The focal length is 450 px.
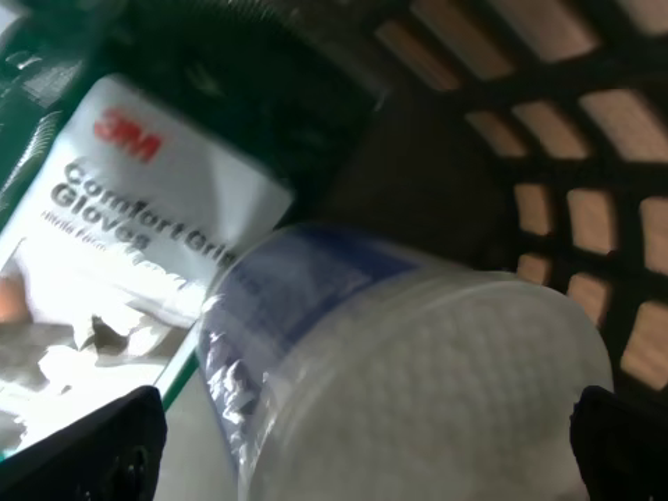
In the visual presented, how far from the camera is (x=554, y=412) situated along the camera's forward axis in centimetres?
8.9

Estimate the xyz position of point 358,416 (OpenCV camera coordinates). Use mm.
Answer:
(4, 28, 76)

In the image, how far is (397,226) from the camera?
0.515 feet

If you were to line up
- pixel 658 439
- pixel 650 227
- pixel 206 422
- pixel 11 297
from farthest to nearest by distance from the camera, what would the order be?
1. pixel 206 422
2. pixel 11 297
3. pixel 650 227
4. pixel 658 439

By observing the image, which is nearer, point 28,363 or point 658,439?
point 658,439

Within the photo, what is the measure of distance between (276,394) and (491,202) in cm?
11.1

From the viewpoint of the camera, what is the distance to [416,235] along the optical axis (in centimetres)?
15.9

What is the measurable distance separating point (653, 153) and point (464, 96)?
5.0cm

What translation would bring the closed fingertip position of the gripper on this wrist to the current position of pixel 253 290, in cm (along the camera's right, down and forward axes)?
(-2.5, -2.4, 1.9)

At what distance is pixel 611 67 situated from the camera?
0.249ft

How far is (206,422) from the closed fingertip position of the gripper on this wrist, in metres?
0.084

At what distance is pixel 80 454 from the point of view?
7.1 centimetres

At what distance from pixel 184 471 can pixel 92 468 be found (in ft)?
0.319

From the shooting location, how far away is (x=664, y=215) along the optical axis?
95 millimetres

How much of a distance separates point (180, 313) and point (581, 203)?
122 mm

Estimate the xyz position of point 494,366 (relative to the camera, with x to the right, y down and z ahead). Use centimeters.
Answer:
(3.0, 2.1, 8.1)

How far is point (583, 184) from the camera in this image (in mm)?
114

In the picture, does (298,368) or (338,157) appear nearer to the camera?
(298,368)

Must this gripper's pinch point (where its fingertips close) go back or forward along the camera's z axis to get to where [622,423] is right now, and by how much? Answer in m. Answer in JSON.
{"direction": "back", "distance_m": 0.022}

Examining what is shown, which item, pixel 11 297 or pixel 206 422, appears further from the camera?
pixel 206 422

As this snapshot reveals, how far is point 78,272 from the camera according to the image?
0.433 feet

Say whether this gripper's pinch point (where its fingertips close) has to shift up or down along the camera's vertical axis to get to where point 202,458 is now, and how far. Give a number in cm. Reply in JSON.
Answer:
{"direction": "down", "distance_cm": 3.9}

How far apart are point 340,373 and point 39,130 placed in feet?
0.341

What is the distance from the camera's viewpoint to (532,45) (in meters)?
0.084

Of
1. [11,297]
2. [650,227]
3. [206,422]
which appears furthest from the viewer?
[206,422]

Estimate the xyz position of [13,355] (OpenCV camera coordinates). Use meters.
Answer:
(-0.091, 0.030, 0.134)

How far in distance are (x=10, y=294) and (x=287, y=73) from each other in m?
0.099
